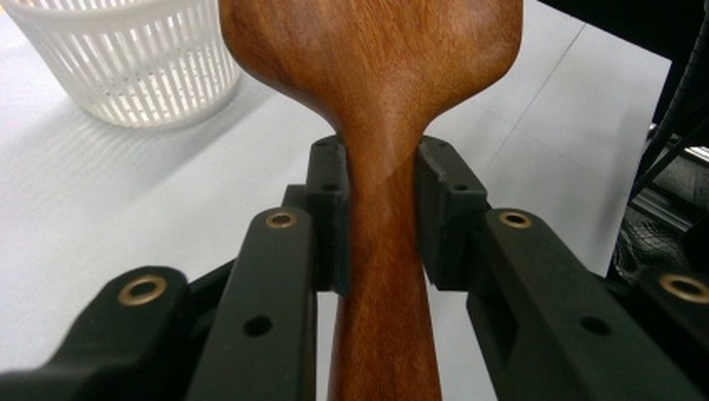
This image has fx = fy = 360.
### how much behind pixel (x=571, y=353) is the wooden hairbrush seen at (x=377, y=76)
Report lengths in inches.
1.8

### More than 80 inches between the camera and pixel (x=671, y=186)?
no

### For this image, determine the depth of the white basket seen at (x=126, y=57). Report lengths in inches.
8.1

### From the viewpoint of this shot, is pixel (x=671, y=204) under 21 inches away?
no

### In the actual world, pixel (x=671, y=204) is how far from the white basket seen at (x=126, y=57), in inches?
57.6

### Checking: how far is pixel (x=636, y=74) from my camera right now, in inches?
16.2

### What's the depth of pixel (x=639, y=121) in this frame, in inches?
14.2

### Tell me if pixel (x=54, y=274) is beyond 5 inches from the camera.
yes

